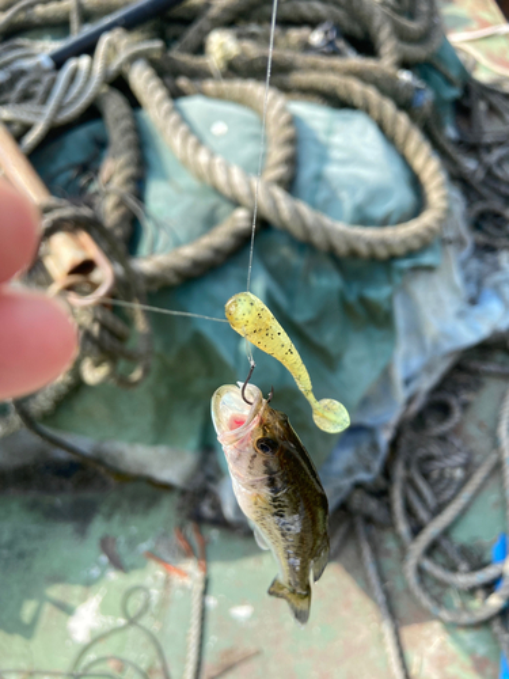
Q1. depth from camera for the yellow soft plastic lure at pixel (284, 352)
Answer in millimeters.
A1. About 234 millimeters from the camera.

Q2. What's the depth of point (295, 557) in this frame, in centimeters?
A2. About 27.9 centimeters from the camera.

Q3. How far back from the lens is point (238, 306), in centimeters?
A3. 21.2 centimeters from the camera.

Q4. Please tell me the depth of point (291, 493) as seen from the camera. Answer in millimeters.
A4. Estimated at 258 millimeters.

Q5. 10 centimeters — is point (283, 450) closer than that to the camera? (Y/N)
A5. N

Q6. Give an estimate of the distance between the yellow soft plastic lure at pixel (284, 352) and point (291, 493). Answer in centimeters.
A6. It comes to 6.0 centimeters.

